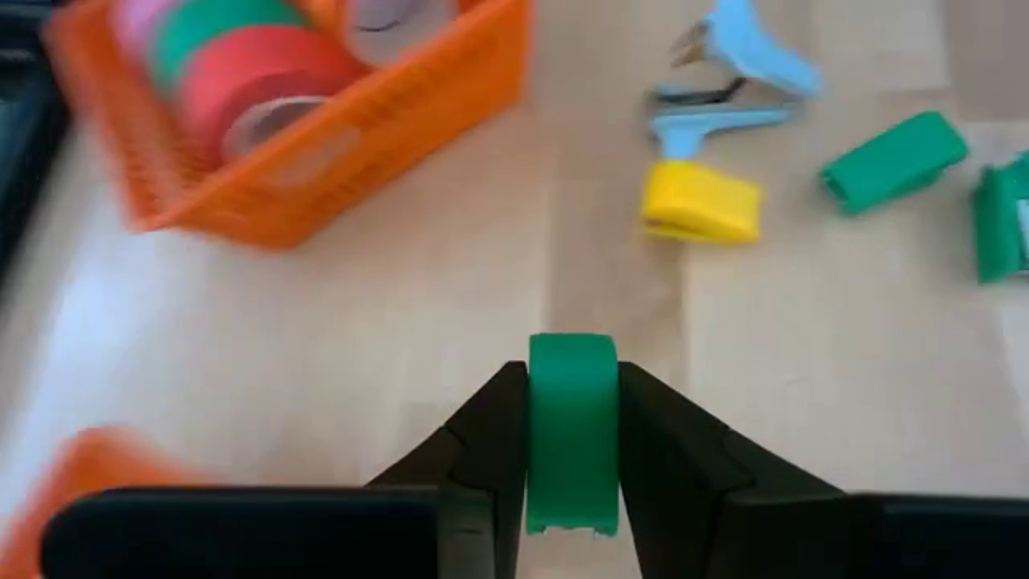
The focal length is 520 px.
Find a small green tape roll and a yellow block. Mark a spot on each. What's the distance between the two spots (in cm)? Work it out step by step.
Small green tape roll: at (573, 359), depth ≈ 9.6 cm
Yellow block: at (701, 206), depth ≈ 16.3 cm
Gap in the image plane ≈ 6.2 cm
Depth gap = 16.3 - 9.6 = 6.7 cm
Straight-line distance = √(gap in the image plane² + depth gap²) = √(6.2² + 6.7²) = 9.1 cm
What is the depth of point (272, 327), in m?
0.200
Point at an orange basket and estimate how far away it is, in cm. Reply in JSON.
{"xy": [262, 201], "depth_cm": 17.3}
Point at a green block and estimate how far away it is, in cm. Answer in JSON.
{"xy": [894, 166], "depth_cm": 16.0}
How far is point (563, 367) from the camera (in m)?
0.094
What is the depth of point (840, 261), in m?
0.172
